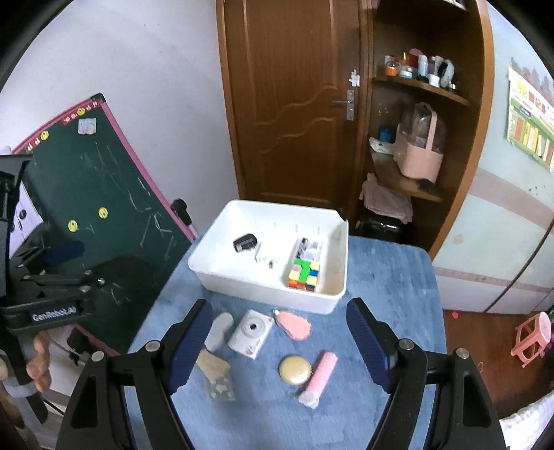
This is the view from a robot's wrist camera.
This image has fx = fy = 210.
Prompt: Depth of the white bin seen at x=267, y=291 from the viewer?
Response: 381 mm

Prompt: Estimate how far from the lens the pink basket seen at x=419, y=156 is.
Response: 658 mm

Prompt: Along the viewing direction, how far away is the pink tube seen at x=320, y=379?
Response: 296 mm

Prompt: 1000 mm: is the colour cube seen at x=305, y=275 farther than that from the camera?
Response: no

